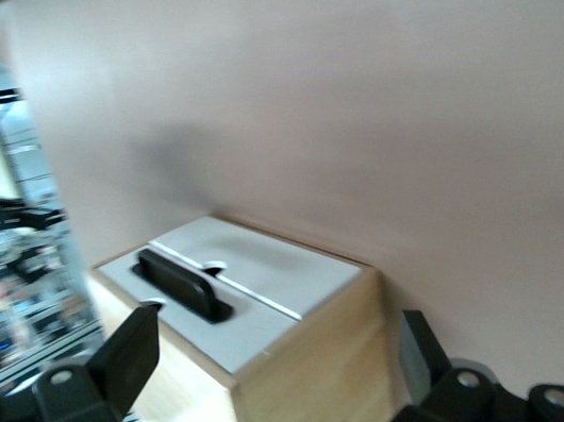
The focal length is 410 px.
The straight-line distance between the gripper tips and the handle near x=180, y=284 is 30.9 centimetres.
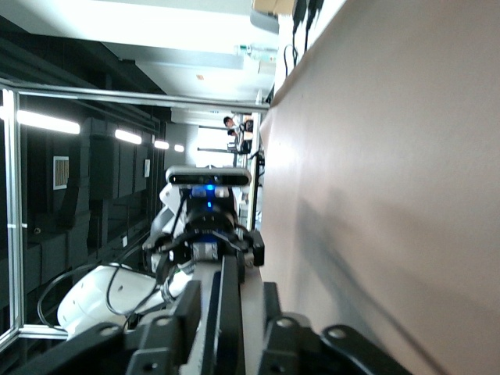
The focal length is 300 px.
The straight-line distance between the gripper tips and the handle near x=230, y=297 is 1.0 centimetres.
